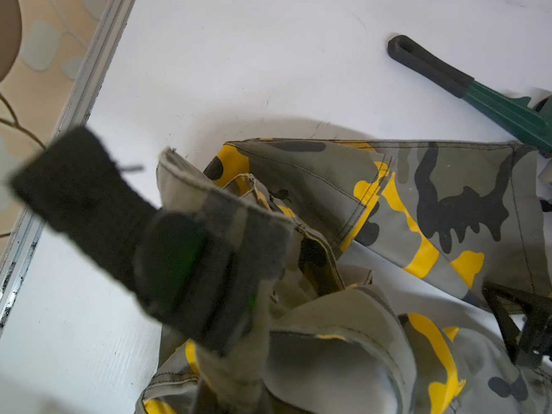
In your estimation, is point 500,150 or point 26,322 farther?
point 500,150

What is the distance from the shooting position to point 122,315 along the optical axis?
306 mm

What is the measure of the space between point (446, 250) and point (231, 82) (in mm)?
320

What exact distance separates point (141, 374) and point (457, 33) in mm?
558

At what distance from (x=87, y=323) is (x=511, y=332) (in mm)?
450

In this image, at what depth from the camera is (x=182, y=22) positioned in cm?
37.5

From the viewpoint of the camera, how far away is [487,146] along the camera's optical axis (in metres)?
0.381

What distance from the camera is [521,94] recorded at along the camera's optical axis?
1.320 ft

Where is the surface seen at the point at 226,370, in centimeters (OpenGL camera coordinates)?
(-1.2, -3.6, -6.3)

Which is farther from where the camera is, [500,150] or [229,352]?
[500,150]

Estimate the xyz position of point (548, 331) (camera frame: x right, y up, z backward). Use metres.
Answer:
(0.233, -0.103, -0.287)

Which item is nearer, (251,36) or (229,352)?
(229,352)

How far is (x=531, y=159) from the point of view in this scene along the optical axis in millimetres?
381

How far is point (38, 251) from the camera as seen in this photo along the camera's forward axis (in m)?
0.307

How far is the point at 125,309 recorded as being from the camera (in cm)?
30.8

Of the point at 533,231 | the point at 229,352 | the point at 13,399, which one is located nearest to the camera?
the point at 229,352

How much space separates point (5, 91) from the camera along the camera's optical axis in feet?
0.940

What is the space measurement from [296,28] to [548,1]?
12.60 inches

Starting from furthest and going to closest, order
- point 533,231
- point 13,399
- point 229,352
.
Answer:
point 533,231 → point 13,399 → point 229,352

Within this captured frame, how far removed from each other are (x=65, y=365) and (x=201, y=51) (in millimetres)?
408

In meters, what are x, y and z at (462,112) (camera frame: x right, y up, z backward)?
(0.223, 0.108, -0.390)

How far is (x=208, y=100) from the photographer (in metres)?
0.360

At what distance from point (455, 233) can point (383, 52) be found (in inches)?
8.99
